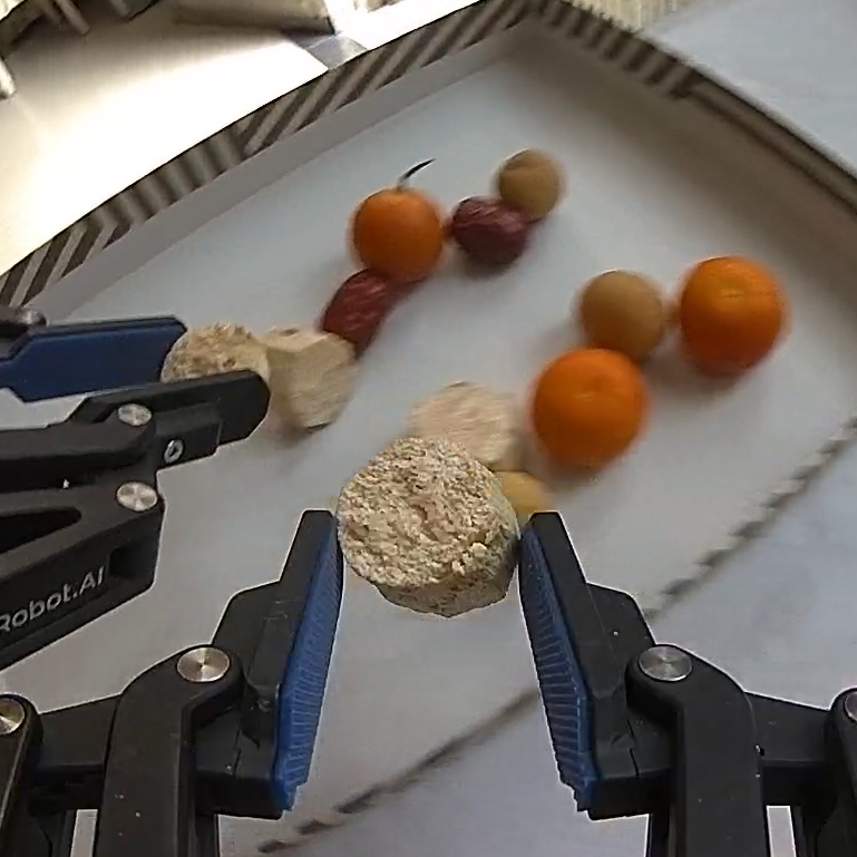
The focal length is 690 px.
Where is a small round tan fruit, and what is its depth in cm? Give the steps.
Position in the image: (625, 315)
Endpoints: (579, 295), (668, 329)
Size in pixels = sqrt((668 - 579)**2 + (329 - 295)**2) = 95 px
Physical size ~ 2.7 cm
Distance = focal length * physical size / size in pixels = 690 * 2.7 / 95 = 19.6 cm
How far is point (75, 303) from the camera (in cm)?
26.1
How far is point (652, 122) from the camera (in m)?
0.249
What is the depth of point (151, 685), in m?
0.072
